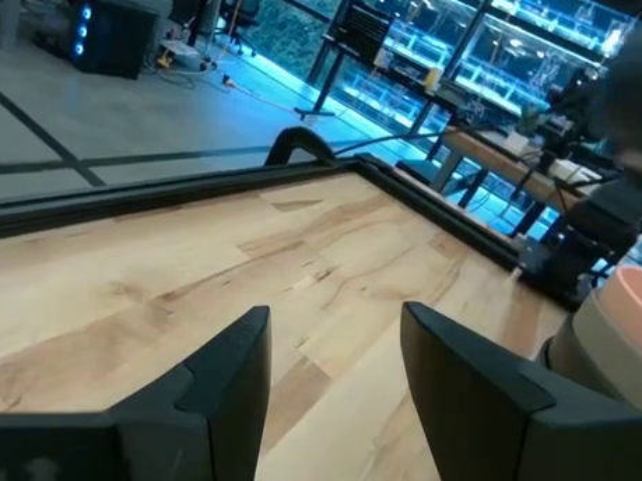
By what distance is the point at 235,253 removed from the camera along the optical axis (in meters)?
0.42

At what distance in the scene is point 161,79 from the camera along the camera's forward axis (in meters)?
3.57

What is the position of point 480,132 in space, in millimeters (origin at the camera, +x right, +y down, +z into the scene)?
(747, -511, 2187)

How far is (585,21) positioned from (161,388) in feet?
14.03

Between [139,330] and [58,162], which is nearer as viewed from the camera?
[139,330]

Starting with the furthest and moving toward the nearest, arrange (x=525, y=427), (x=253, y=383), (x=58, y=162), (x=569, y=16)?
(x=569, y=16) > (x=58, y=162) > (x=253, y=383) > (x=525, y=427)

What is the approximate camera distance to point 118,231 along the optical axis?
36.4 centimetres

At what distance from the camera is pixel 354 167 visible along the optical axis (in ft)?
2.65

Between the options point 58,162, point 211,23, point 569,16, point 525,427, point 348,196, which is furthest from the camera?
point 211,23

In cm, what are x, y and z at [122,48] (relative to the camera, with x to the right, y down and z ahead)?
(-138.2, -133.6, 305.7)

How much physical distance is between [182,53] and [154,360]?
3.96m

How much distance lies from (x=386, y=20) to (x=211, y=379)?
13.239 ft

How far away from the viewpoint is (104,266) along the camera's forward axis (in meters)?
0.32

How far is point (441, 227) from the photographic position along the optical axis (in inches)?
29.82

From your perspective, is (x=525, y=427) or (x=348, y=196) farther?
(x=348, y=196)

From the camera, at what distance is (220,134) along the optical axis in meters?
3.09

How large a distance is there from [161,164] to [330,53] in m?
2.35

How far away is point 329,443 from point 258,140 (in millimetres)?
3217

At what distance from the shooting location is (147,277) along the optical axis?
33.4cm

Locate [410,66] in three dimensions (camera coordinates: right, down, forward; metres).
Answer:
(0.723, -1.422, 3.755)

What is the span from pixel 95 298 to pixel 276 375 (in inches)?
5.24

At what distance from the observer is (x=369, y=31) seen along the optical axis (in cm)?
373.3

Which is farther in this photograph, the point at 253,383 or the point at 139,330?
the point at 139,330
